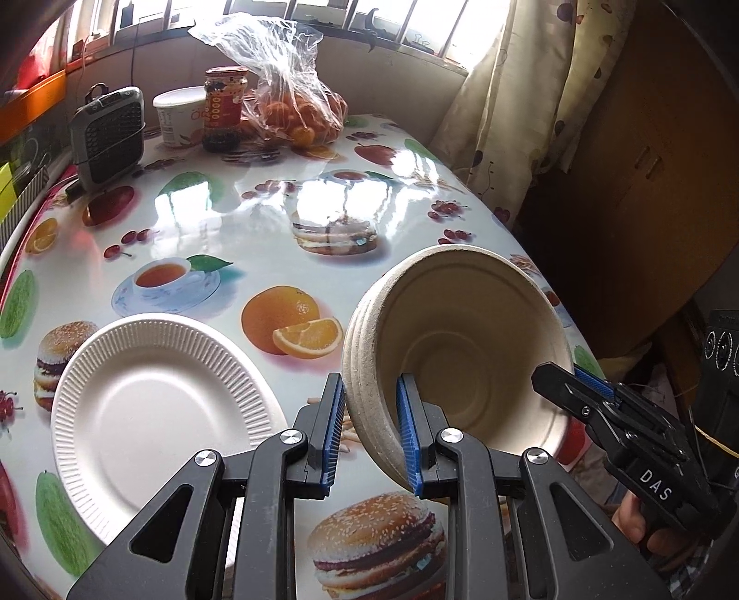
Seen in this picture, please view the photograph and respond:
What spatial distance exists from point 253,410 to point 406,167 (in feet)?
1.457

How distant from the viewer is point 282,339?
21.1cm

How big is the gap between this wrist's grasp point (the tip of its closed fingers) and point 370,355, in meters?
0.029

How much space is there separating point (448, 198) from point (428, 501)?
408 mm

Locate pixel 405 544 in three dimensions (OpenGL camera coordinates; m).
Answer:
(0.026, -0.161, -0.144)

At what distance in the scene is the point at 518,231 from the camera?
79.3cm

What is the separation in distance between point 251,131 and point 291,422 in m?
0.430

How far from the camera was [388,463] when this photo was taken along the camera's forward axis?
0.094 metres

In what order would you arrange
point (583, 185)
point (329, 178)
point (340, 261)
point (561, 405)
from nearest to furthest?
point (561, 405)
point (340, 261)
point (329, 178)
point (583, 185)

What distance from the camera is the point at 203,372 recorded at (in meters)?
0.158

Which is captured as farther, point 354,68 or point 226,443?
point 354,68

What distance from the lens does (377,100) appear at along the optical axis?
0.587 m

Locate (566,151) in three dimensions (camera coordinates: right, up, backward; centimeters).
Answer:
(70.9, 56.9, -71.3)

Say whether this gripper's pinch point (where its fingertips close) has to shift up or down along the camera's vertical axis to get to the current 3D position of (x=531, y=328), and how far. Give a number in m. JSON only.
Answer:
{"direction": "up", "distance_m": 0.023}

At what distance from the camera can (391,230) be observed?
0.329m

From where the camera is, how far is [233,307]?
0.700ft

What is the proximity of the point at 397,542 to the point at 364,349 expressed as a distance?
0.149 m

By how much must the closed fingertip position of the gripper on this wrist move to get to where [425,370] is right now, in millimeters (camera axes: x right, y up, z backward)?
(34, -1, -32)

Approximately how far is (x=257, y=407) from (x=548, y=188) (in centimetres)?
112.6

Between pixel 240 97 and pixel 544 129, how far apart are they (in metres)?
0.606

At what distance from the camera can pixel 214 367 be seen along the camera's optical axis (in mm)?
160

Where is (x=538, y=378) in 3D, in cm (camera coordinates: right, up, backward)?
(9.5, -3.8, -13.4)

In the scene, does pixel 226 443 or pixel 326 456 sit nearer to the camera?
pixel 326 456

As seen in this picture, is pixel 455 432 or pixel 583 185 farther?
pixel 583 185

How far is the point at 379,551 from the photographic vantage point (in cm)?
13.8

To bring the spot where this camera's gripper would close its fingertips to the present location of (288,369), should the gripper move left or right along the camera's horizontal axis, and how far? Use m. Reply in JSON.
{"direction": "left", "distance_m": 0.058}

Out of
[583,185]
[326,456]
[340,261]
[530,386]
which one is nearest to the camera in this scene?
[326,456]
